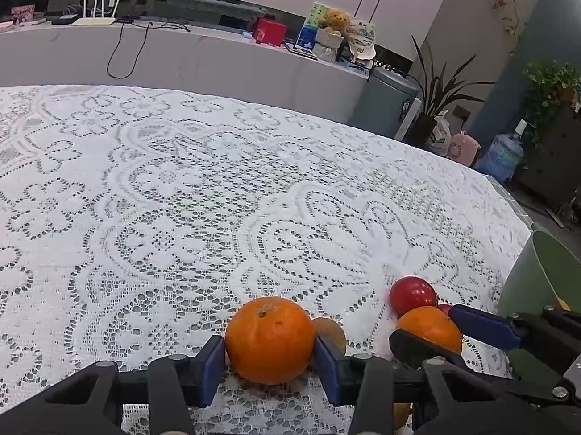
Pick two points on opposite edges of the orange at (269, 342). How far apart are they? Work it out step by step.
True size ≈ 4.0 cm
Opposite edges: (269, 297), (269, 384)
Apparent size = 384 - 297 = 87 px
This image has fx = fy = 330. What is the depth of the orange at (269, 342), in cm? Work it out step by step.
Distance from the camera = focal length × true size / apparent size = 330 × 4.0 / 87 = 15.2 cm
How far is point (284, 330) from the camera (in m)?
0.141
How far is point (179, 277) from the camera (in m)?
0.197
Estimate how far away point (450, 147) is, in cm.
198.5
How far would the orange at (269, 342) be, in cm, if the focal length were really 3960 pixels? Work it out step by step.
Distance from the camera = focal length × true size / apparent size = 3960 × 4.0 / 87 = 182.1 cm
